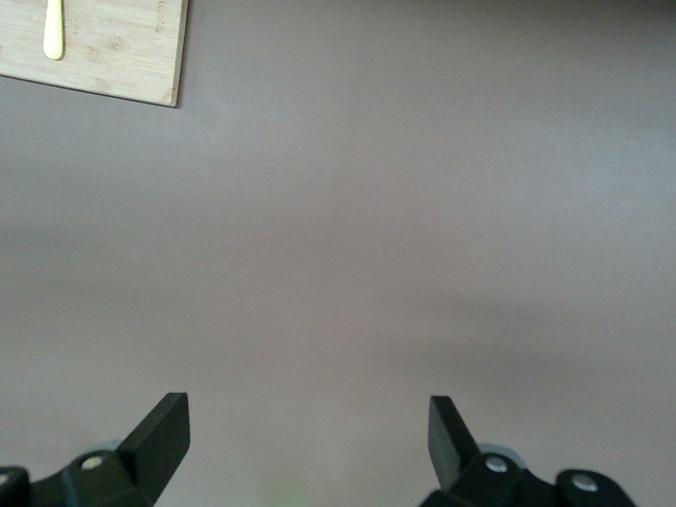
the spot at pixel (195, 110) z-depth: 56.0 cm
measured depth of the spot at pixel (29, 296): 61.4 cm
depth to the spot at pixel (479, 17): 52.9 cm
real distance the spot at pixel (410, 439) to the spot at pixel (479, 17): 61.6 cm
